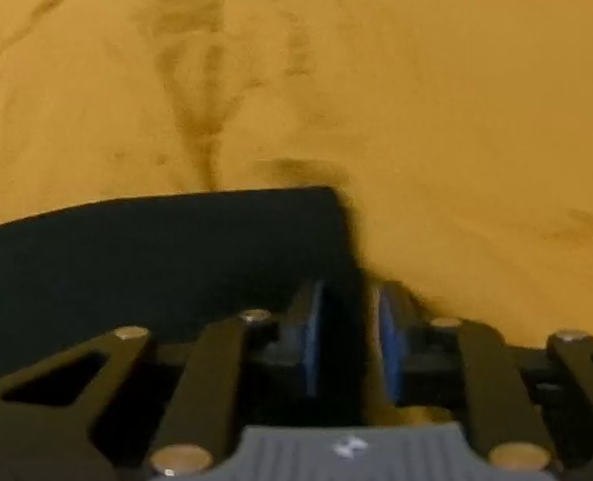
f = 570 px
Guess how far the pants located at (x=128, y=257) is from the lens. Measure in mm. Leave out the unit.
162
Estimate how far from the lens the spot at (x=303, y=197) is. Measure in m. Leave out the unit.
0.157
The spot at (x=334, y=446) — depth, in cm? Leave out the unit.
6.5
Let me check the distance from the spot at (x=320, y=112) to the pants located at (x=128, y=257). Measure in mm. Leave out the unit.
93
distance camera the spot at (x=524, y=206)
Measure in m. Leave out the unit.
0.166
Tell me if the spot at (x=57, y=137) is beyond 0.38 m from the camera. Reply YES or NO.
NO.
